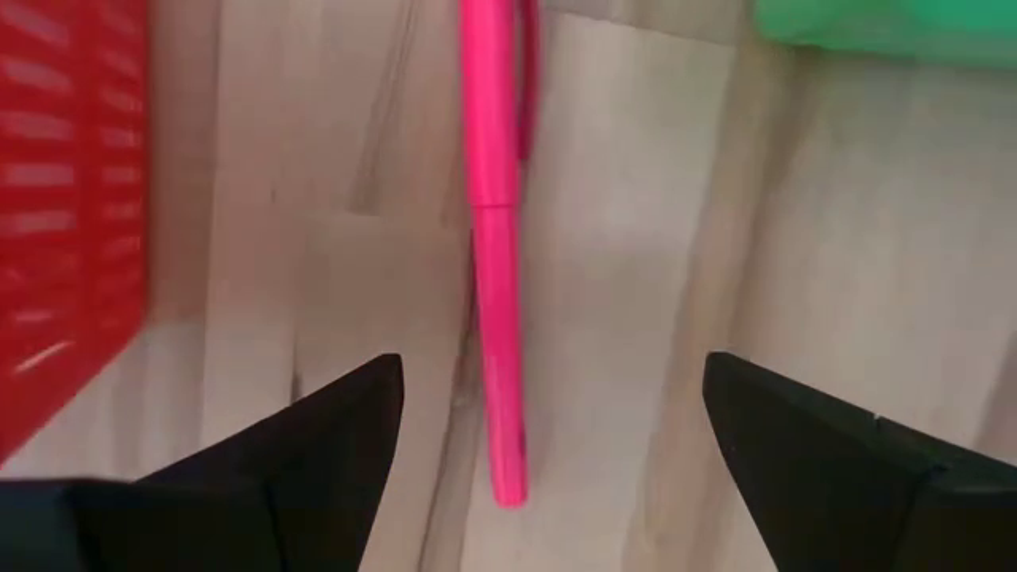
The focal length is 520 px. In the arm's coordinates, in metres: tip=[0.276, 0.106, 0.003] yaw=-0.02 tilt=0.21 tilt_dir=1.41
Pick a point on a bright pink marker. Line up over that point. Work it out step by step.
Bright pink marker: pixel (496, 270)
Spot straight below the gripper: (550, 355)
Error right in the image ≈ -0.013 m
Error up in the image ≈ 0.023 m
Image right, in the arm's axes = (cos(yaw), sin(yaw)) = (cos(-0.02), sin(-0.02)) = (1.000, -0.020)
Image up, in the arm's axes = (-sin(yaw), cos(yaw)) = (0.020, 1.000)
Move = error right × image right + error up × image up = -0.013 × (1.000, -0.020) + 0.023 × (0.020, 1.000) = (-0.013, 0.023) m
Target = tip + move = (0.276, 0.106) + (-0.013, 0.023) = (0.263, 0.129) m
Length of the move = √((-0.013)² + 0.023²) = 0.026 m
Lined up already (within 0.02 m)? 0.026 ≥ 0.02, so no
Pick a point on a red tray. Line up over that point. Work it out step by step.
Red tray: pixel (64, 208)
Spot straight below the gripper: (550, 355)
Error right in the image ≈ -0.084 m
Error up in the image ≈ 0.036 m
Image right, in the arm's axes = (cos(yaw), sin(yaw)) = (cos(-0.02), sin(-0.02)) = (1.000, -0.020)
Image up, in the arm's axes = (-sin(yaw), cos(yaw)) = (0.020, 1.000)
Move = error right × image right + error up × image up = -0.084 × (1.000, -0.020) + 0.036 × (0.020, 1.000) = (-0.083, 0.038) m
Target = tip + move = (0.276, 0.106) + (-0.083, 0.038) = (0.193, 0.144) m
Length of the move = √((-0.083)² + 0.038²) = 0.091 m
Lined up already (within 0.02 m)? 0.091 ≥ 0.02, so no
